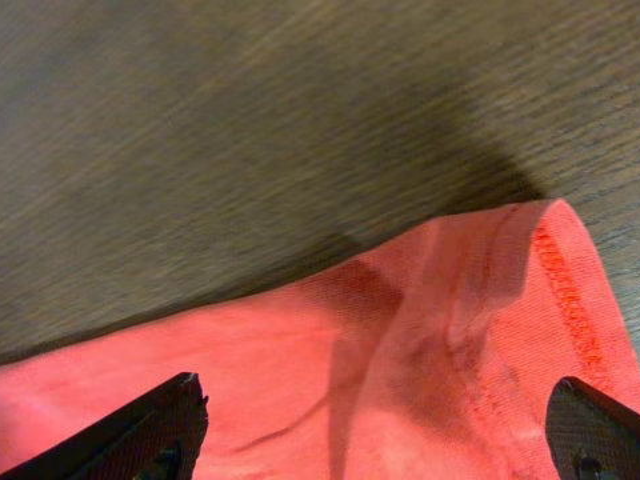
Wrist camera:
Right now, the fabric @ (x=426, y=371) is 2.3 cm from the gripper tips.
